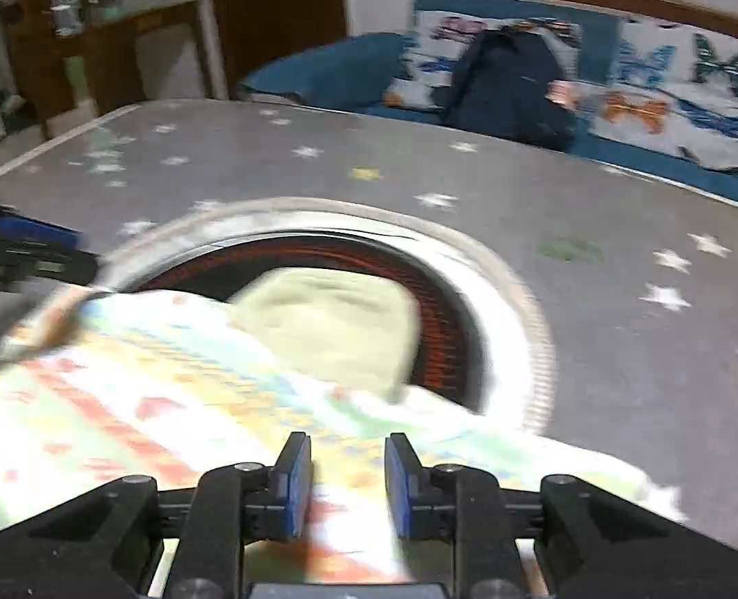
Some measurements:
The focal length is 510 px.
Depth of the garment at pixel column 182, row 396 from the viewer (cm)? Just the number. 21.3
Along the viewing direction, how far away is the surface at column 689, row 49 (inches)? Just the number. 47.7
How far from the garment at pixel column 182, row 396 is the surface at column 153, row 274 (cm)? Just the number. 14.1
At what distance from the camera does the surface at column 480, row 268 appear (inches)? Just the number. 11.9
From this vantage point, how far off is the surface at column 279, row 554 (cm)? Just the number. 15.8
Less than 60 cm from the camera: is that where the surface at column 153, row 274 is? yes
